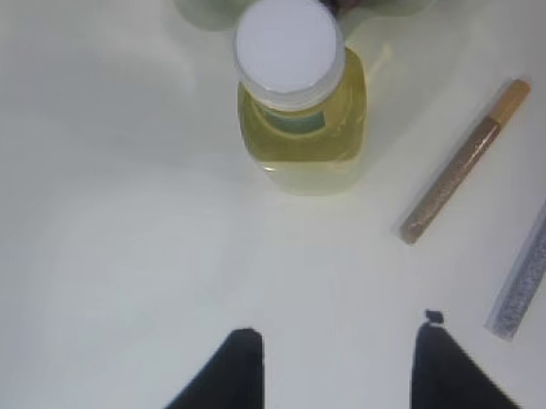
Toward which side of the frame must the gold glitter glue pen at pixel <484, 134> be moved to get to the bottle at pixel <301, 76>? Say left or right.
left
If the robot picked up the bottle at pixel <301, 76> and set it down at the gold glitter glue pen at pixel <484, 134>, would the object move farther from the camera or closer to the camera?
farther
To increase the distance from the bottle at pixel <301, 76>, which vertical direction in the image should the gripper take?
down
